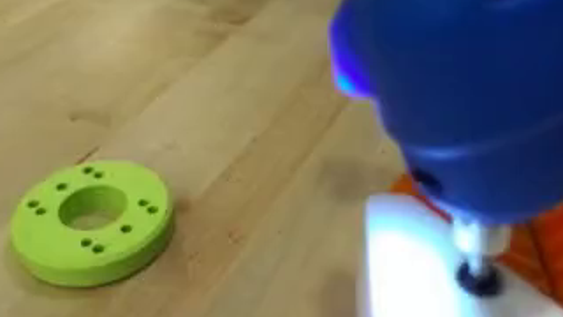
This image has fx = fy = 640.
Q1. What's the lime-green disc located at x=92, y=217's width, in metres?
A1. It measures about 0.087 metres.

